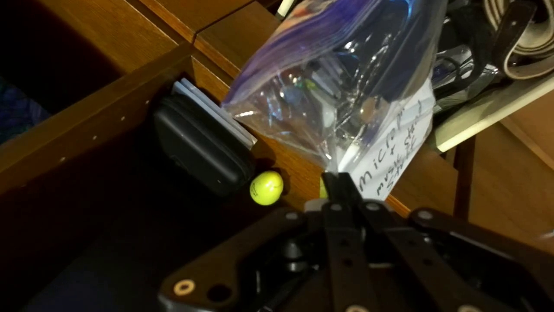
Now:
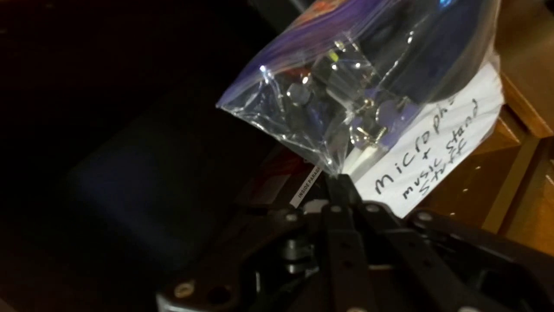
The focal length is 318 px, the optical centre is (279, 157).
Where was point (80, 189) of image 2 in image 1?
out of view
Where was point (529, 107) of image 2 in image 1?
hidden
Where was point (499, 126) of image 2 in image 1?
hidden
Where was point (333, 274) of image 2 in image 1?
on the gripper
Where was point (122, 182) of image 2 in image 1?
out of view
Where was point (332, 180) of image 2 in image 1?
on the gripper
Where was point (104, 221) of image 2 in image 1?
out of view
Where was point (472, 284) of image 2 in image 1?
on the gripper
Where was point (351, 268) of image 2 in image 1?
on the gripper
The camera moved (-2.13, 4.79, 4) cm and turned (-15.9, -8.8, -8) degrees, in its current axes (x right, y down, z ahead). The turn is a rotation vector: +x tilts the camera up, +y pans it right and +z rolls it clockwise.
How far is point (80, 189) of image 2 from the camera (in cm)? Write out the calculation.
In image 1: out of view, so can't triangulate
Estimated depth ≈ 51.5 cm
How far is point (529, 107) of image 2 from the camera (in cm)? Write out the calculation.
In image 1: hidden, so can't triangulate
Estimated depth ≈ 28.7 cm
